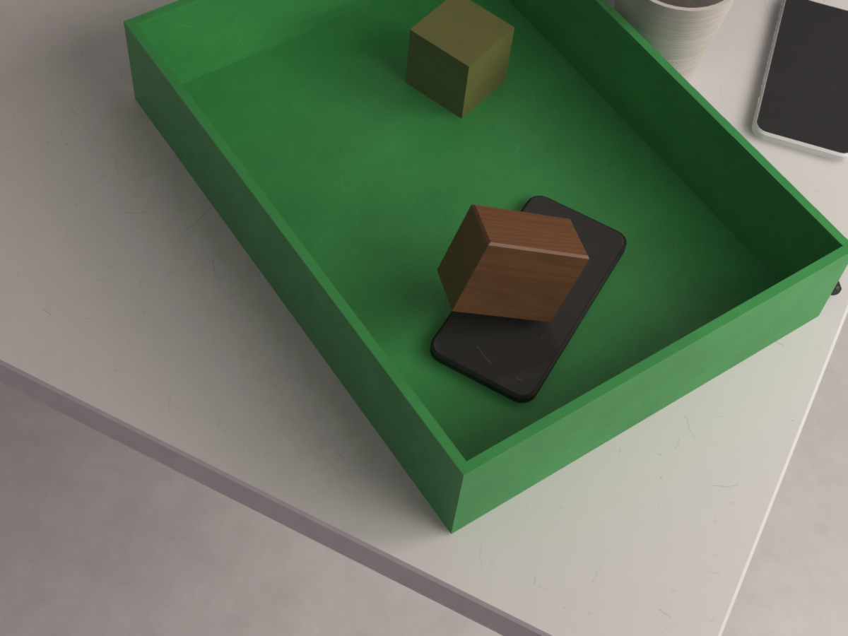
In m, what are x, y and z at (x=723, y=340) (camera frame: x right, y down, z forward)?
(0.183, 0.014, 0.819)

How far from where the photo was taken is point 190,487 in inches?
60.63

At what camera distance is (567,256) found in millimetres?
817

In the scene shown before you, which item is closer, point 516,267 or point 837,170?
point 516,267

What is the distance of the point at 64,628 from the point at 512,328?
79.5 centimetres

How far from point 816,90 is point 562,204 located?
0.235 metres

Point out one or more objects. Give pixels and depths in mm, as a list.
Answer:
- cube (458, 55): 932 mm

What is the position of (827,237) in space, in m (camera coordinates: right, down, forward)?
(0.254, -0.051, 0.846)

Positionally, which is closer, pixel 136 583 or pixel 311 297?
pixel 311 297

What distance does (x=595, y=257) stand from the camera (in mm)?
898

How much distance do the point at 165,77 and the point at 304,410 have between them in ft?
0.783

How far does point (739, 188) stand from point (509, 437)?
0.274 m

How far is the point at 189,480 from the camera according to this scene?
154.5cm

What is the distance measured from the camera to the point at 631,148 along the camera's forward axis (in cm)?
96.6

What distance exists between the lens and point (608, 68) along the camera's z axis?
970 millimetres

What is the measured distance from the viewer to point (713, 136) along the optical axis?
2.952 feet

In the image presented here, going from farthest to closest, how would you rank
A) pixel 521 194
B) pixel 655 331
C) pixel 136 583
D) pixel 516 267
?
pixel 136 583, pixel 521 194, pixel 655 331, pixel 516 267

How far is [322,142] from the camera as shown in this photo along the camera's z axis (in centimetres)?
94.8
